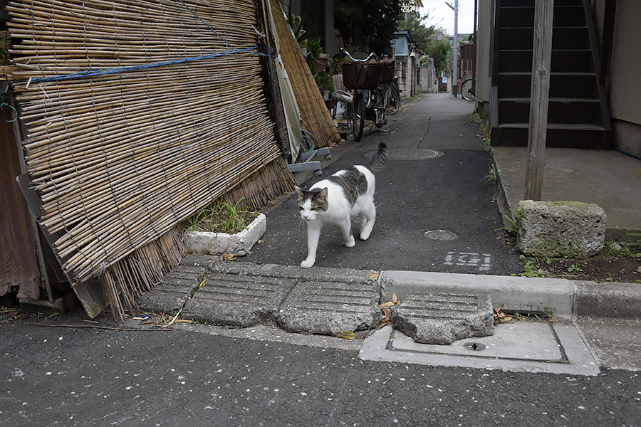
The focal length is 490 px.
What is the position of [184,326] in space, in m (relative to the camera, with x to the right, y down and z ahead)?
(-0.89, 0.74, 3.19)

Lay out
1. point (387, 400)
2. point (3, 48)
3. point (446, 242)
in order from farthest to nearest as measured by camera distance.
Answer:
point (446, 242) → point (3, 48) → point (387, 400)

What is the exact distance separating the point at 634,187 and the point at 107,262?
15.1 feet

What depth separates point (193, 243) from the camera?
400cm

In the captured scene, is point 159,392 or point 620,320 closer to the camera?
point 159,392

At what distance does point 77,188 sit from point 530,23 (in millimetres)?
7935

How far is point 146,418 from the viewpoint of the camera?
227 cm

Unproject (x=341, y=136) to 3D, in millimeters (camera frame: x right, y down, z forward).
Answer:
(403, -1469, 9352)

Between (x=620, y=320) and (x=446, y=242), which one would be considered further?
(x=446, y=242)

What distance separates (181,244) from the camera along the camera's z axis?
393 centimetres

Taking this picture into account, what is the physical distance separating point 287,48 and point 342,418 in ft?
20.0

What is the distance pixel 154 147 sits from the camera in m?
3.64

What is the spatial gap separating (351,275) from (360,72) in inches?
230

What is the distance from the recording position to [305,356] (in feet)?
9.12

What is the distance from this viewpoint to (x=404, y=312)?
3.06 m

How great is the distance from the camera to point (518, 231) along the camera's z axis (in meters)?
3.77

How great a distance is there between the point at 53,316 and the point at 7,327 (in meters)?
0.27

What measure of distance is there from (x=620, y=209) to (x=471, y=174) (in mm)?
2361

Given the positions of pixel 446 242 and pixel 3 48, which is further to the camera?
pixel 446 242

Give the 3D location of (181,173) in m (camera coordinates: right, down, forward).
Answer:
(-1.11, -0.32, 3.91)

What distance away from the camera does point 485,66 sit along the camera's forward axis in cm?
1116

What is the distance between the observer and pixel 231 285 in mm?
3535

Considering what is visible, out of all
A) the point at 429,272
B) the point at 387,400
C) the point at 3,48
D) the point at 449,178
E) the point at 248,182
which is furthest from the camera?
the point at 449,178
